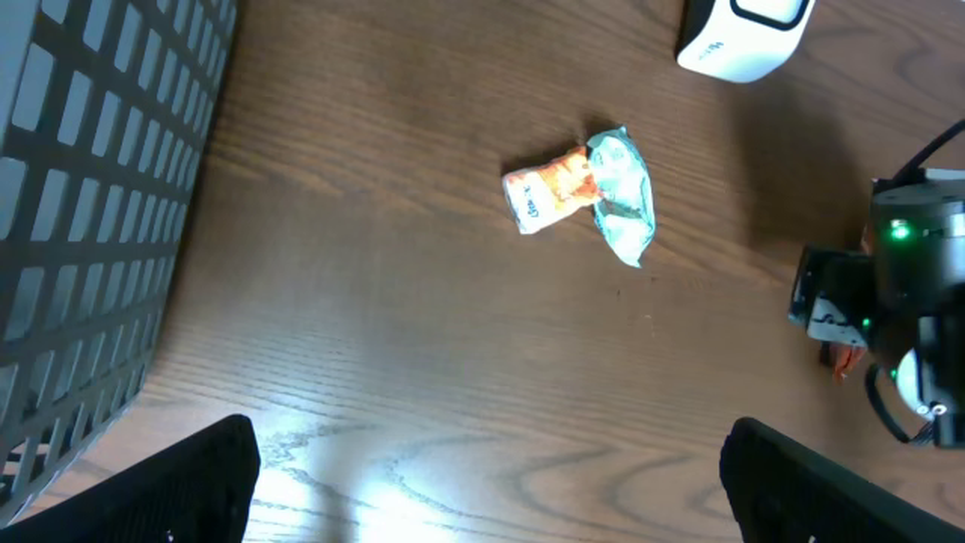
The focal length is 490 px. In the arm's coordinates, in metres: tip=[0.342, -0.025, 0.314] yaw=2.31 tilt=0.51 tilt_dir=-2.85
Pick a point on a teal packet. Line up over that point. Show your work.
Teal packet: at (624, 205)
Where the gripper would land: (391, 312)
Gap right in the picture ≈ 0.189 m
Gap up in the picture ≈ 0.092 m
Picture right, in the arm's axes = (cos(yaw), sin(yaw)) = (cos(2.31), sin(2.31)) = (-0.674, 0.739)
Picture up, in the arm's axes = (-sin(yaw), cos(yaw)) = (-0.739, -0.674)
Move = gap right · picture right + gap up · picture up = 0.189 · (-0.674, 0.739) + 0.092 · (-0.739, -0.674) = (-0.195, 0.078) m
New position = tip + move = (0.342, -0.025) + (-0.195, 0.078) = (0.147, 0.053) m
Length of the move = √((-0.195)² + 0.078²) = 0.210 m
Lined up already (within 0.02 m)? 0.210 ≥ 0.02, so no
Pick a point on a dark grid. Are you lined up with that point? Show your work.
Dark grid: at (95, 210)
Where the gripper would land: (391, 312)
Gap right in the picture ≈ -0.134 m
Gap up in the picture ≈ 0.058 m
Picture right, in the arm's axes = (cos(yaw), sin(yaw)) = (cos(2.31), sin(2.31)) = (-0.674, 0.739)
Picture up, in the arm's axes = (-sin(yaw), cos(yaw)) = (-0.739, -0.674)
Move = gap right · picture right + gap up · picture up = -0.134 · (-0.674, 0.739) + 0.058 · (-0.739, -0.674) = (0.047, -0.138) m
New position = tip + move = (0.342, -0.025) + (0.047, -0.138) = (0.389, -0.163) m
Length of the move = √(0.047² + (-0.138)²) = 0.146 m
Lined up (within 0.02 m)? 0.146 ≥ 0.02, so no
